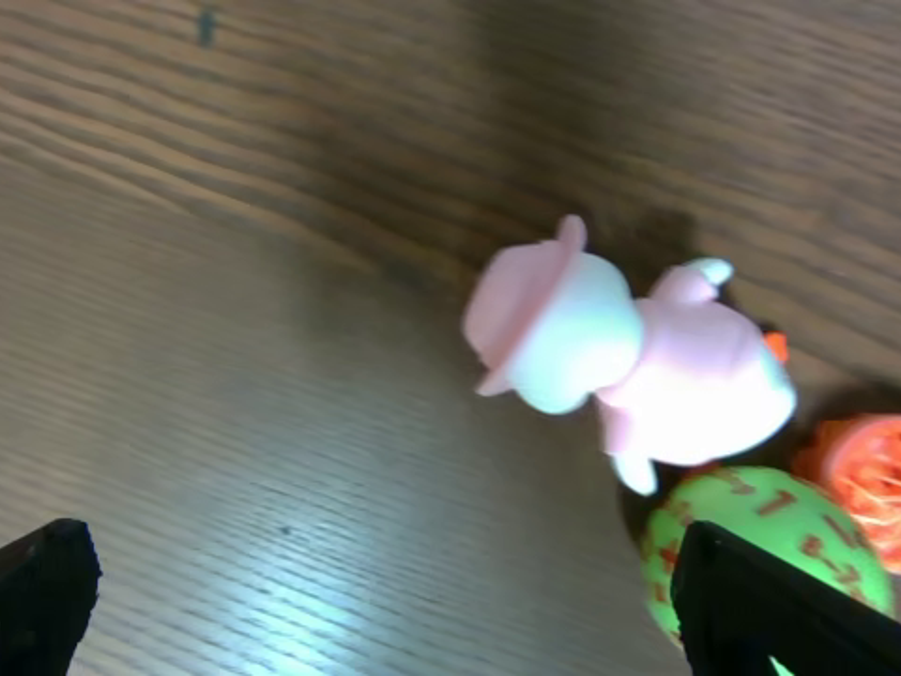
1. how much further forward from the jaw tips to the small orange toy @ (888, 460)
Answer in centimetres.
9.1 centimetres
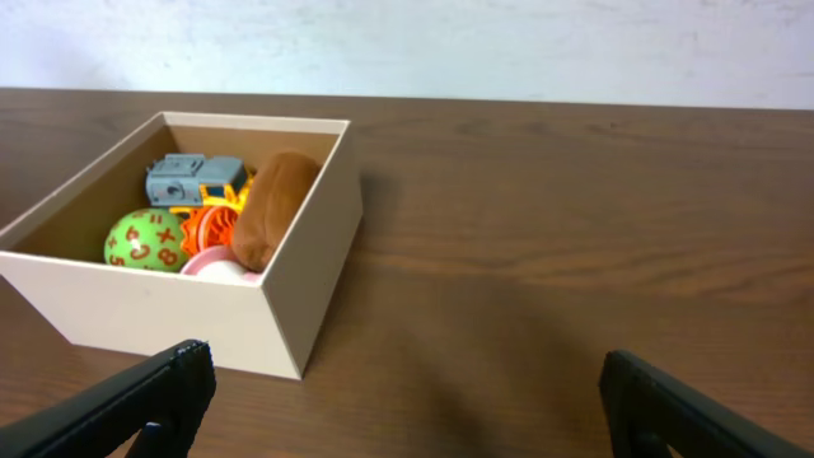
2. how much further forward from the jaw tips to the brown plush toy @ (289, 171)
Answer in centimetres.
23.8 centimetres
